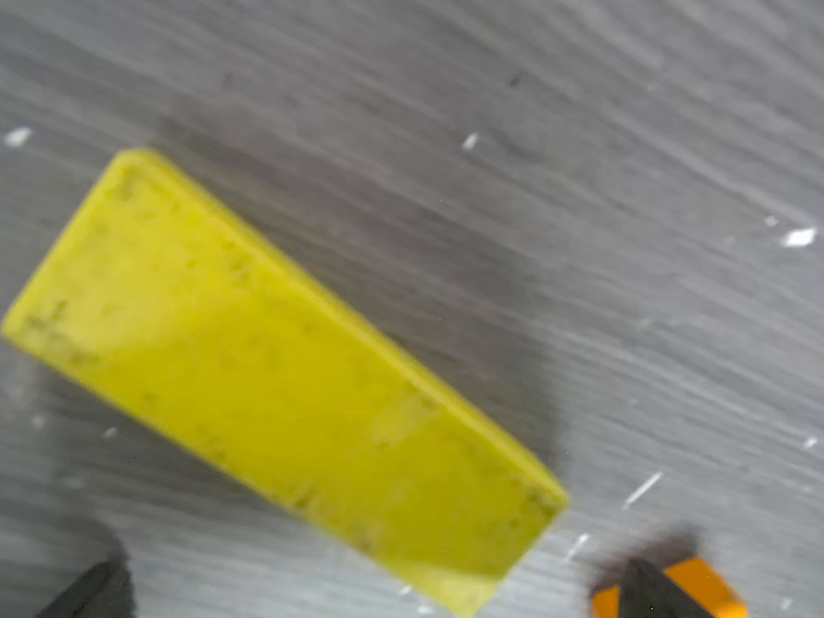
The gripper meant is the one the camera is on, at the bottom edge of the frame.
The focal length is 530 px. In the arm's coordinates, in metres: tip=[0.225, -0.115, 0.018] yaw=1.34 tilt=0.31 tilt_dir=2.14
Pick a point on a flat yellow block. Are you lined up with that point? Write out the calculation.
Flat yellow block: at (278, 382)
Spot straight below the gripper: (351, 564)
Gap right in the picture ≈ -0.013 m
Gap up in the picture ≈ 0.043 m
Picture right, in the arm's axes = (cos(yaw), sin(yaw)) = (cos(1.34), sin(1.34)) = (0.229, 0.973)
Picture up, in the arm's axes = (-sin(yaw), cos(yaw)) = (-0.973, 0.229)
Move = gap right × picture right + gap up × picture up = -0.013 × (0.229, 0.973) + 0.043 × (-0.973, 0.229) = (-0.045, -0.003) m
Target = tip + move = (0.225, -0.115) + (-0.045, -0.003) = (0.180, -0.118) m
Length of the move = √((-0.045)² + (-0.003)²) = 0.045 m
Lined up (within 0.02 m)? 0.045 ≥ 0.02, so no
